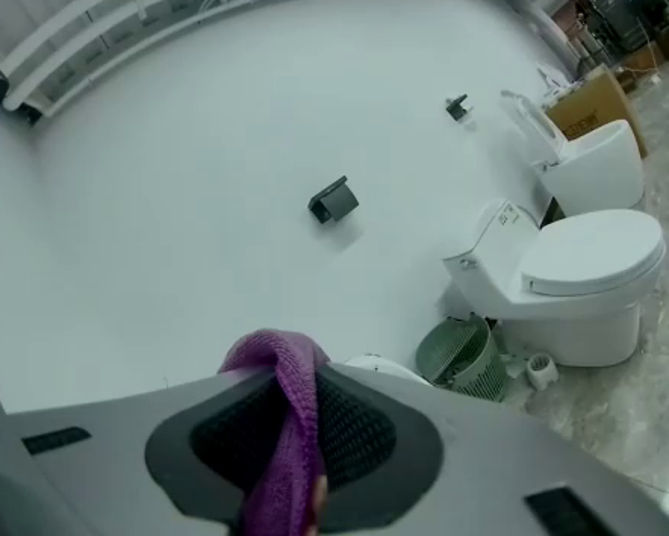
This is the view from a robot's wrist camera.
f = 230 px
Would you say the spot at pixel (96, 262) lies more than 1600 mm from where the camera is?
Nope

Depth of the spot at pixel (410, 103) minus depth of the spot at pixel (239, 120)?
Around 264 mm deeper.

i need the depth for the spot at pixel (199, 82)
The depth is 833 mm.

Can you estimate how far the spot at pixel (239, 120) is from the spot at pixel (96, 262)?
Best guess: 951 mm.

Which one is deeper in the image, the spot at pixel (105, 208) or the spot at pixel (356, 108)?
I'd go with the spot at pixel (356, 108).

